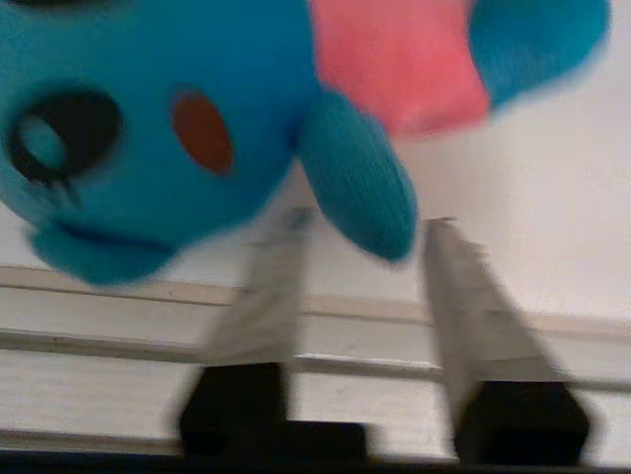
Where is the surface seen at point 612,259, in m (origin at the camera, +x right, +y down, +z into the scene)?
(0.150, 0.011, 0.209)

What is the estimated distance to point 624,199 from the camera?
0.21 metres

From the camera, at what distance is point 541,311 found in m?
0.21

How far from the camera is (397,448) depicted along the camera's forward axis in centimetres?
20.1

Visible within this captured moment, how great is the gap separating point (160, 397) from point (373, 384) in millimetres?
102

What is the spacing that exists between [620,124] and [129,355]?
0.873ft

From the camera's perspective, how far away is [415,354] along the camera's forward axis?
20.7cm

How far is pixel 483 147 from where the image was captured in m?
0.21

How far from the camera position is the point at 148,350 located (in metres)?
0.20

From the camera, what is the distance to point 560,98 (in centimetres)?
20.7

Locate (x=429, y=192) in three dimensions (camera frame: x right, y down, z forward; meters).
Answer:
(0.055, -0.021, 0.205)

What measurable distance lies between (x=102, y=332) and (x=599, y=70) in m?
0.27

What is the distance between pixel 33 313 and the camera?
201 millimetres

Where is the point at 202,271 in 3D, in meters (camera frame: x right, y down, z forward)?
(-0.053, 0.016, 0.200)

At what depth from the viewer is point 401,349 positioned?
0.21m

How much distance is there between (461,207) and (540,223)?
4.1cm

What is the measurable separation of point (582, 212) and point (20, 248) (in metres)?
0.27

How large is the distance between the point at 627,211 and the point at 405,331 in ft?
0.42
